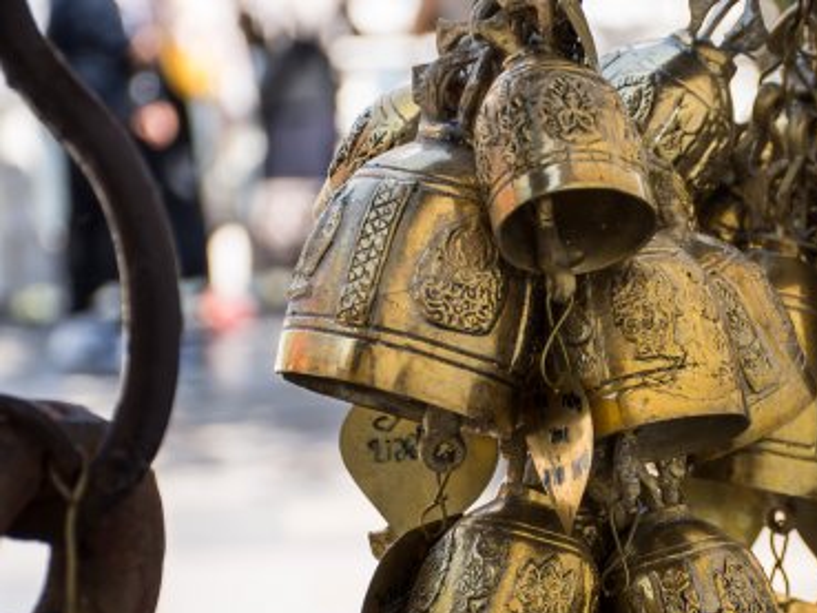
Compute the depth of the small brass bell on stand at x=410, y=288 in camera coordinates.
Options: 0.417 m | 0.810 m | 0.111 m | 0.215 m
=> 0.810 m
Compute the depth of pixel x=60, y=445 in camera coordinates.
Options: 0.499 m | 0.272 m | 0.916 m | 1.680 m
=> 0.916 m
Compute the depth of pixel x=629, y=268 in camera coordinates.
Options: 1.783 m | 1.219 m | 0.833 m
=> 0.833 m
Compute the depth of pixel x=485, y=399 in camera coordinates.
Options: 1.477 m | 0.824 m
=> 0.824 m
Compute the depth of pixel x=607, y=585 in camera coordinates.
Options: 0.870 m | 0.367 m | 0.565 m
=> 0.870 m
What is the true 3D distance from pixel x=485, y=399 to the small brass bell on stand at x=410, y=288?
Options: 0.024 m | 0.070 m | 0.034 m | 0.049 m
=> 0.034 m
